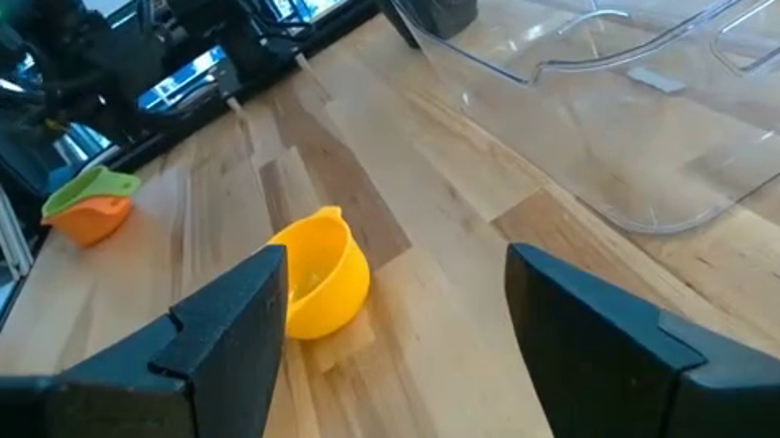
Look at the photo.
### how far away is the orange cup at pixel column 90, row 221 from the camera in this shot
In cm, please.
57.8 cm

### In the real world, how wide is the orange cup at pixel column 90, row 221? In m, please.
0.048 m

